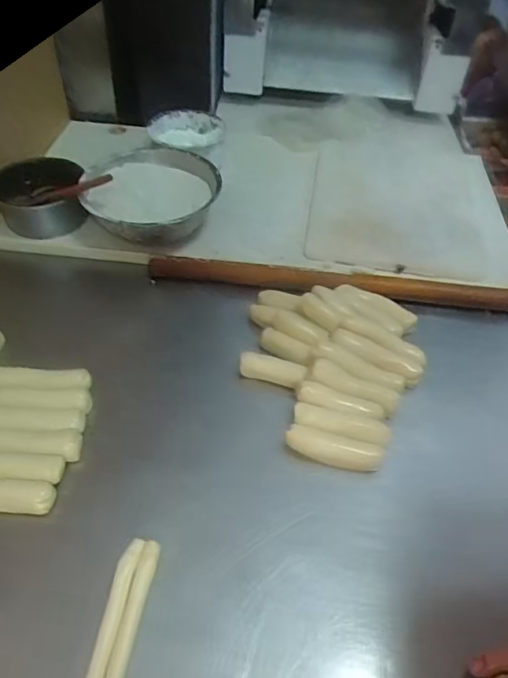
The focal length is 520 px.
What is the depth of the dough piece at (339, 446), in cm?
55.6
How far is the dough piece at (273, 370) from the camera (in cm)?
62.6
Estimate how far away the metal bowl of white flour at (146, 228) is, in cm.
77.5
